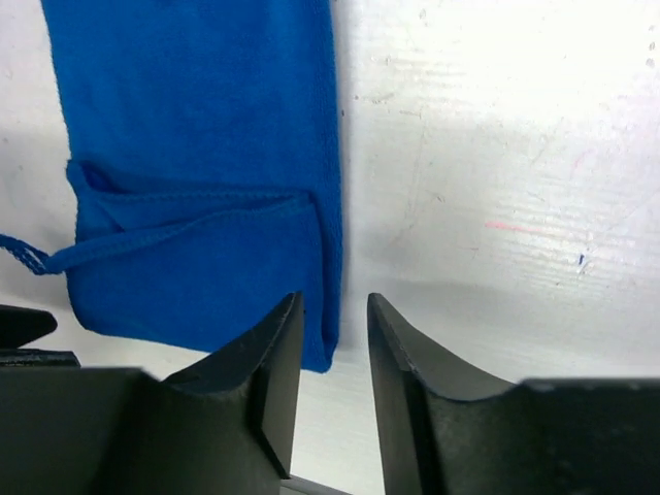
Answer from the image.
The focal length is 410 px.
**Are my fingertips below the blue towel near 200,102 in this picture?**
Yes.

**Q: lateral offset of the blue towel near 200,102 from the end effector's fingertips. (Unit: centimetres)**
About 6 cm to the left, I think.

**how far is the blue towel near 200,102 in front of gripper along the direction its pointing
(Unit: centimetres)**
Approximately 9 cm.

